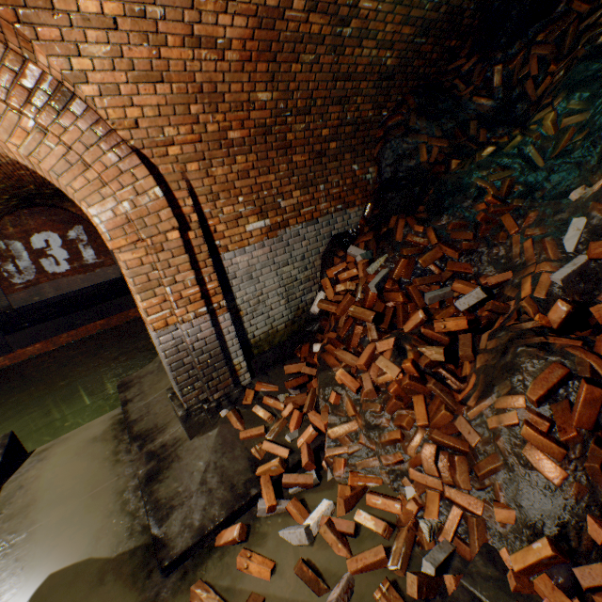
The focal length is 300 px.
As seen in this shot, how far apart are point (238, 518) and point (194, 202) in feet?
11.3

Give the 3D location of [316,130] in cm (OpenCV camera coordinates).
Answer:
(22, -241, 425)

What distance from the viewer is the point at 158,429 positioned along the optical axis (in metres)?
4.29

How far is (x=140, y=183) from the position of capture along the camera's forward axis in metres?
3.05

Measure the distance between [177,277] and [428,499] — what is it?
3269mm

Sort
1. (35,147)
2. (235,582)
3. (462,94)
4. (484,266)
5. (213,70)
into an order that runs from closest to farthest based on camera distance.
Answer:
(235,582) < (35,147) < (213,70) < (484,266) < (462,94)

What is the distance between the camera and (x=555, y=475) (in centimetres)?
193

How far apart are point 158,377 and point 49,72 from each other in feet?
15.2

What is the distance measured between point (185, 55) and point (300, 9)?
1276 millimetres

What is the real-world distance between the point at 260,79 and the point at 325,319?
3.24 m

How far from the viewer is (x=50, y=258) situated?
47.1 feet

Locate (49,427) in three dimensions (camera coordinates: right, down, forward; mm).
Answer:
(-11102, 5582, 13281)

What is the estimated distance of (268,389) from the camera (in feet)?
13.8

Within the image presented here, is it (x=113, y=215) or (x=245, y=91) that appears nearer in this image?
(x=113, y=215)

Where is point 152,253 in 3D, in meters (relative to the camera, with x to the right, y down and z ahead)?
(-1.59, -0.51, 3.23)

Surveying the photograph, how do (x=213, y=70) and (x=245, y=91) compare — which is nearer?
(x=213, y=70)

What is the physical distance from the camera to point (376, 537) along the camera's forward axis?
98.7 inches

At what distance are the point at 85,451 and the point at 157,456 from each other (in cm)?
156

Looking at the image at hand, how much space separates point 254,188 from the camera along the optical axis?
4004 millimetres

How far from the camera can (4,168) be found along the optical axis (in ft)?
24.0

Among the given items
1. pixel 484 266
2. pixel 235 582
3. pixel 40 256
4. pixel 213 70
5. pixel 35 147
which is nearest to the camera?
pixel 235 582

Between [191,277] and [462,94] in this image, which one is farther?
[462,94]

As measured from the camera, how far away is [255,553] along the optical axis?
2543mm
